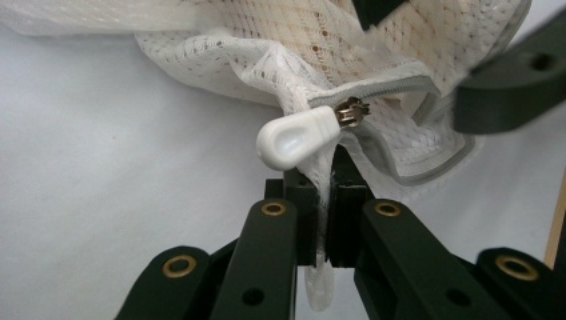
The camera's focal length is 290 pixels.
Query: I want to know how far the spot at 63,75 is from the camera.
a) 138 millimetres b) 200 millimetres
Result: a
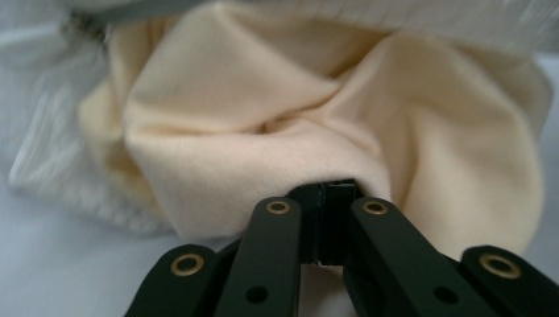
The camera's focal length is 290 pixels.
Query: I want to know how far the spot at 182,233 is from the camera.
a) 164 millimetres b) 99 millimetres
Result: b
